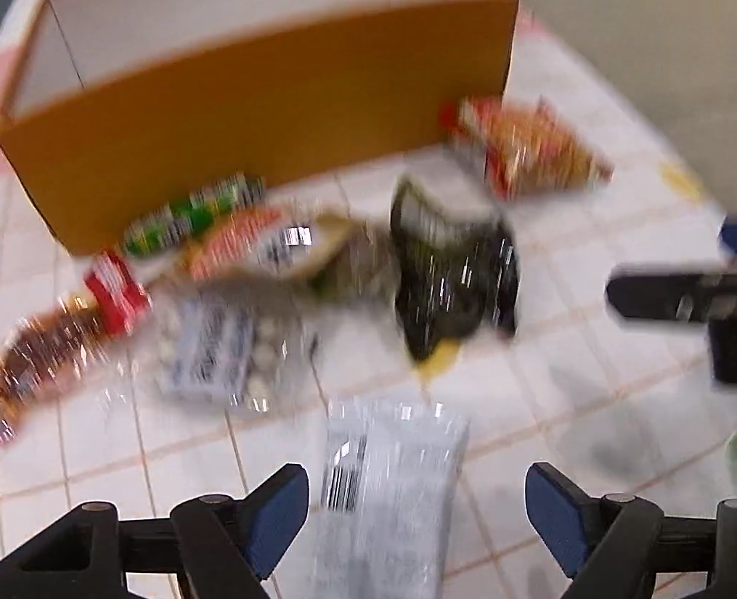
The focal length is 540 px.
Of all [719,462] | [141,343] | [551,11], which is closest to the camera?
[719,462]

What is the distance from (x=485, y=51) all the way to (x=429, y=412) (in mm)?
201

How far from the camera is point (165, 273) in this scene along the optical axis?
28.3cm

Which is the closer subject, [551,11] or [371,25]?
[371,25]

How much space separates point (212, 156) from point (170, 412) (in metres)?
0.14

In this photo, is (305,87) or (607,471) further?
(305,87)

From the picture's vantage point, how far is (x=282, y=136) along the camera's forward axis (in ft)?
0.94

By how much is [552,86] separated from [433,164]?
5.52 inches

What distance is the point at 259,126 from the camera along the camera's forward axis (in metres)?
0.28

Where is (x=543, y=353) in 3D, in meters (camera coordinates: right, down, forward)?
(0.088, 0.027, 0.263)

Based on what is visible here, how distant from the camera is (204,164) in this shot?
282mm

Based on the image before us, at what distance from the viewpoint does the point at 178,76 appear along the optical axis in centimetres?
23.2

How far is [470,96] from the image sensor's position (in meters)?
0.31

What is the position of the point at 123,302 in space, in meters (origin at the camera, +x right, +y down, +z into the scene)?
(-0.132, -0.001, 0.270)

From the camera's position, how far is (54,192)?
0.828 ft

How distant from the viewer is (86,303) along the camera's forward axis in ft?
0.94

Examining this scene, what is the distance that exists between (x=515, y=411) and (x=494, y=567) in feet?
0.25

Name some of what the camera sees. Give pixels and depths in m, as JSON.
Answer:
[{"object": "orange box", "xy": [261, 100], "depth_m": 0.262}, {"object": "white packet", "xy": [389, 507], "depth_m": 0.223}, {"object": "checked cloth", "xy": [560, 333], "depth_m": 0.269}]
